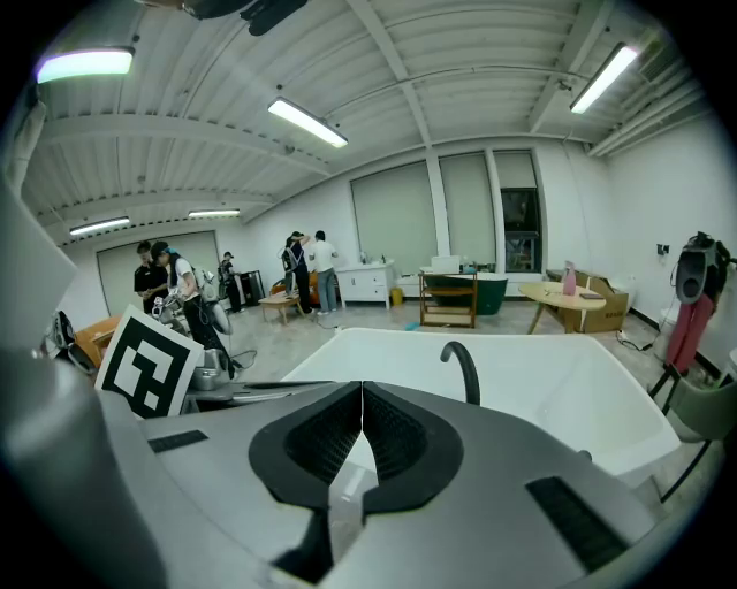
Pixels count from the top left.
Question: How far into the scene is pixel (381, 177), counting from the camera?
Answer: Roughly 113.7 in from the viewpoint.

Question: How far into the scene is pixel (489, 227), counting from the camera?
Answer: Roughly 96.1 in from the viewpoint.

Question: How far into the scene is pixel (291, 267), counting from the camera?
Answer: Roughly 111.7 in from the viewpoint.

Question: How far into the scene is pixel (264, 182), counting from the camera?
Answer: Roughly 114.0 in from the viewpoint.

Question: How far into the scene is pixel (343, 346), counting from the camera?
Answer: Roughly 40.3 in from the viewpoint.

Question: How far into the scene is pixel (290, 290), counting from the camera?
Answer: Roughly 115.6 in from the viewpoint.

